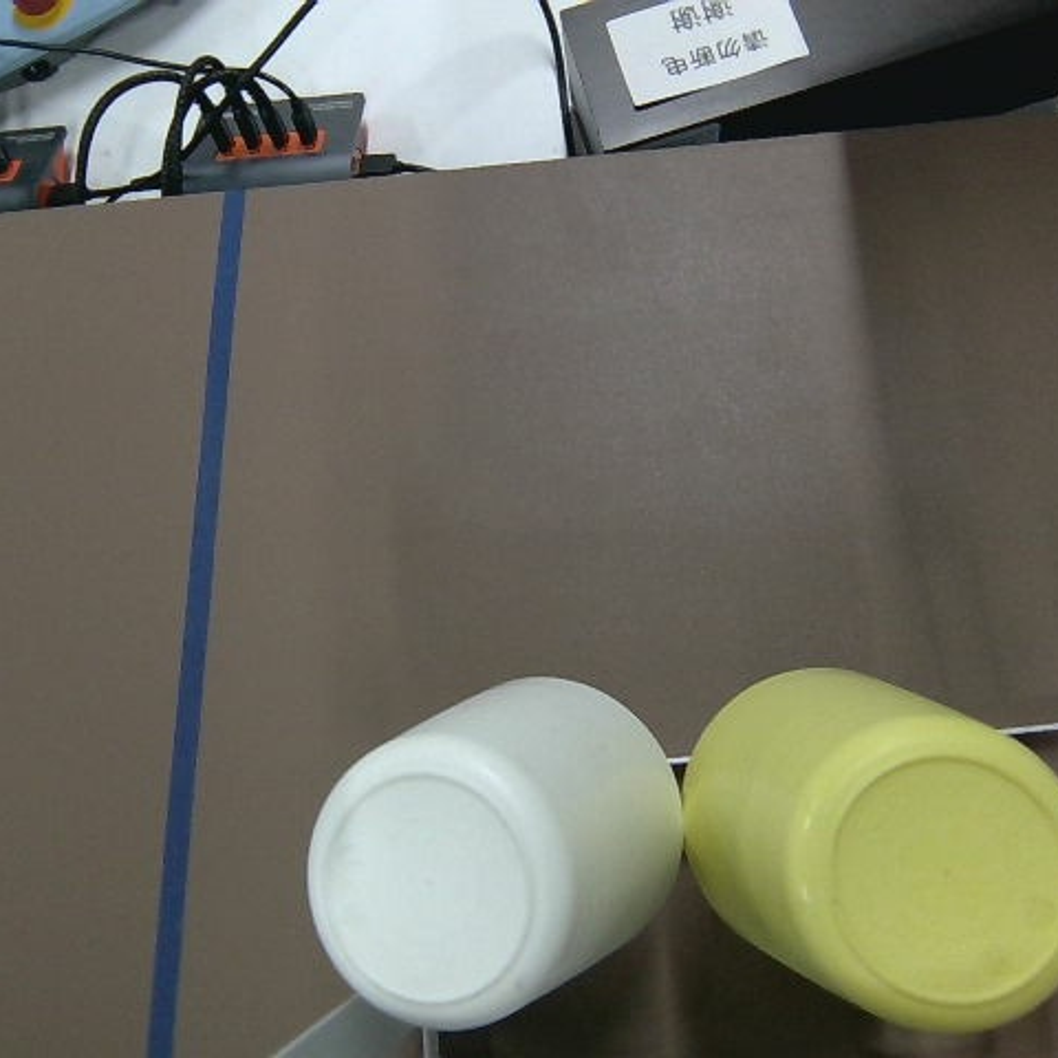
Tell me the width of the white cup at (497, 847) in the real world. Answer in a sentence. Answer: For the white cup at (497, 847), the width is 58 millimetres.
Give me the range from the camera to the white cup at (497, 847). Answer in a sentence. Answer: The range from the camera to the white cup at (497, 847) is 198 millimetres.
